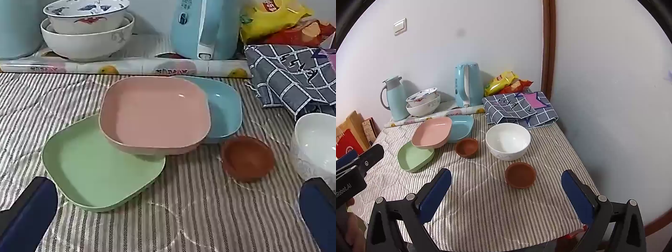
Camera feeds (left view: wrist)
closest to cam between the green plate located at x=101, y=170 and the pale blue thermos jug located at x=7, y=2? Reply in plain English.
Answer:
Of the green plate located at x=101, y=170 and the pale blue thermos jug located at x=7, y=2, the lower depth value goes to the green plate.
The pink plate located at x=154, y=116 — depth? No need to be exact. Reply in plain English.
Answer:
From the lens, the pink plate located at x=154, y=116 is about 40 cm away.
Determine the distance from the green plate located at x=101, y=170 to the blue plate located at x=224, y=106. No need to be exact. Reply in plain English.
Answer:
The segment joining the green plate located at x=101, y=170 and the blue plate located at x=224, y=106 has a length of 23 cm.
